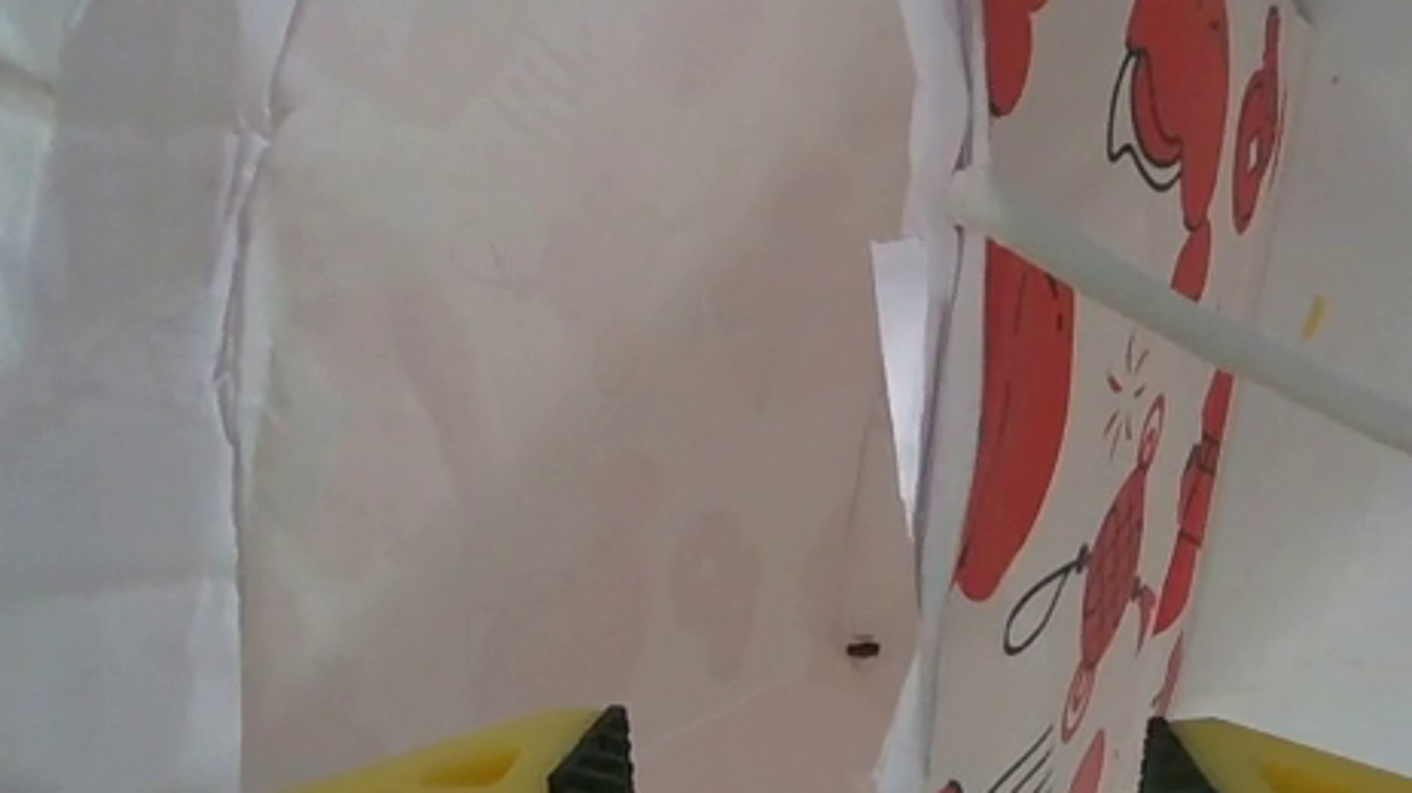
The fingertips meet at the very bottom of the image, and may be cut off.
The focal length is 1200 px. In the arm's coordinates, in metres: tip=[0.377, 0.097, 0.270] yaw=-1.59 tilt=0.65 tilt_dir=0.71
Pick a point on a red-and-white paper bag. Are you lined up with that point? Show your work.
Red-and-white paper bag: pixel (1075, 376)
Where the gripper would land if it went straight down: (1316, 470)
Error right in the image ≈ -0.008 m
Error up in the image ≈ 0.029 m
Image right, in the arm's axes = (cos(yaw), sin(yaw)) = (cos(-1.59), sin(-1.59)) = (-0.019, -1.000)
Image up, in the arm's axes = (-sin(yaw), cos(yaw)) = (1.000, -0.019)
Move = error right × image right + error up × image up = -0.008 × (-0.019, -1.000) + 0.029 × (1.000, -0.019) = (0.029, 0.007) m
Goal = tip + move = (0.377, 0.097) + (0.029, 0.007) = (0.406, 0.104) m
Distance to move = √(0.029² + 0.007²) = 0.030 m
Lined up (within 0.02 m)? 0.030 ≥ 0.02, so no
